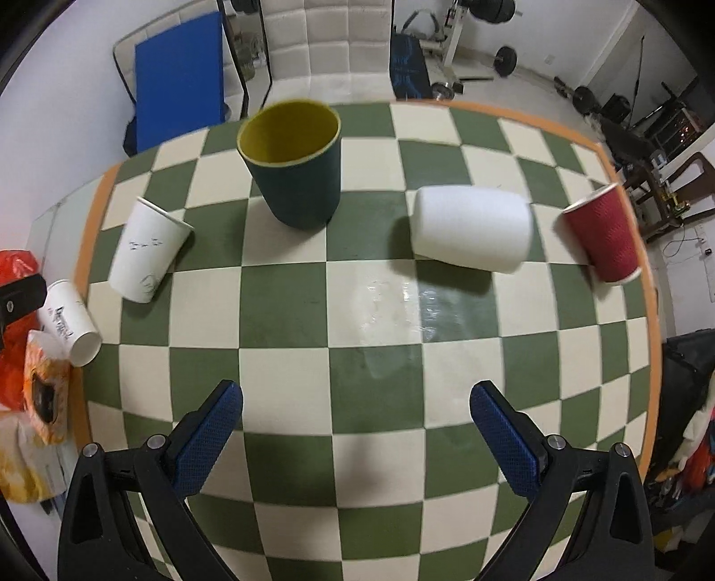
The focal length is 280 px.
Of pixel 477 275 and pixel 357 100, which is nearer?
pixel 477 275

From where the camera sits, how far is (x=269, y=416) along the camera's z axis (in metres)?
0.216

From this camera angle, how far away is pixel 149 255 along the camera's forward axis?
0.190 m

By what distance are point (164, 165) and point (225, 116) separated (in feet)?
1.690

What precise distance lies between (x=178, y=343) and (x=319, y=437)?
0.523 feet

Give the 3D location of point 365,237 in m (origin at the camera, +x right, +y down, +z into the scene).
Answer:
(0.010, -0.060, 0.247)

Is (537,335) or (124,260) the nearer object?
(124,260)

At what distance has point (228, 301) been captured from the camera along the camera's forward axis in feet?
0.766

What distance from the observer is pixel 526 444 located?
2.49 inches

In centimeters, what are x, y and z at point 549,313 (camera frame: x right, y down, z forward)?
(20.6, 1.1, 23.7)

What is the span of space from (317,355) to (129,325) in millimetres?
216

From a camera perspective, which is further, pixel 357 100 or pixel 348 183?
pixel 357 100

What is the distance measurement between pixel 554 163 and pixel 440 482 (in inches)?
16.76

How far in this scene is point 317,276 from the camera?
239 mm

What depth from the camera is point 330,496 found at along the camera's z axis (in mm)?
202

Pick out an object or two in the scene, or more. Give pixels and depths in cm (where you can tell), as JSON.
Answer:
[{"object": "plain white cup", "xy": [471, 228], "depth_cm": 18.7}, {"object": "green-and-cream checkered table", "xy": [286, 366], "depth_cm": 22.4}, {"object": "small white printed cup", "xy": [69, 322]}, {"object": "white padded chair", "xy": [328, 43]}, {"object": "red ribbed cup", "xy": [603, 235]}, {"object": "orange packet", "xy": [45, 389]}]

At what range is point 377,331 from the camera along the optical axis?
23.1 centimetres

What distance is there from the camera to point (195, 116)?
21.39 inches
